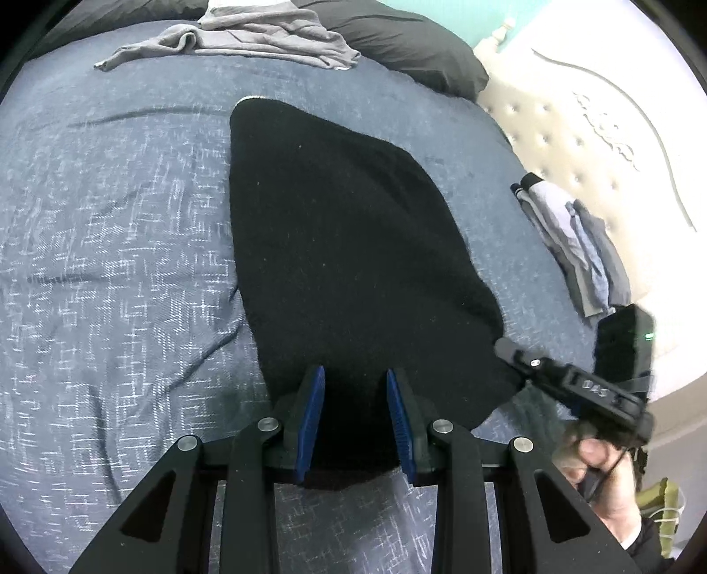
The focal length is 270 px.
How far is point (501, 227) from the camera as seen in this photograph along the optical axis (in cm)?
42.6

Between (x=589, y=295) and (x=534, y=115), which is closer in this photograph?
(x=589, y=295)

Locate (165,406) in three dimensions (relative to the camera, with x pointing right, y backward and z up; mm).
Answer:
(-105, -114, -64)

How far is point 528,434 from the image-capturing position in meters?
0.214

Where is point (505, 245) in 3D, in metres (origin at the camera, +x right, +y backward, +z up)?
(0.248, -0.397, 0.071)

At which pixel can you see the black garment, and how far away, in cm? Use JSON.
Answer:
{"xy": [348, 246], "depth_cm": 17.5}

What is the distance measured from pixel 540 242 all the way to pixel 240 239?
0.595 m

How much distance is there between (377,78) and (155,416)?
796mm

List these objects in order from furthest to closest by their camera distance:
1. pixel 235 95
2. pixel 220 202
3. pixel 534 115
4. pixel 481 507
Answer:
pixel 534 115 > pixel 235 95 > pixel 220 202 > pixel 481 507

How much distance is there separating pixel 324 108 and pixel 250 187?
26.6 centimetres

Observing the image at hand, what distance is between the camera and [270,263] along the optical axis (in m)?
0.153

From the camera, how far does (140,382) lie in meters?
0.112

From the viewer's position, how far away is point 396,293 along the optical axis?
176 mm

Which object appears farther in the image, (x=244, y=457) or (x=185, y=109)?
(x=185, y=109)

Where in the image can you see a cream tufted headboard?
(588,146)

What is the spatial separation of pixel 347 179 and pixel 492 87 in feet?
3.880

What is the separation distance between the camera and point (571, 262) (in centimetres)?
44.0

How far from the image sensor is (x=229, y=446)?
0.217ft

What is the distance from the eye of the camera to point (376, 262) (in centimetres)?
18.0
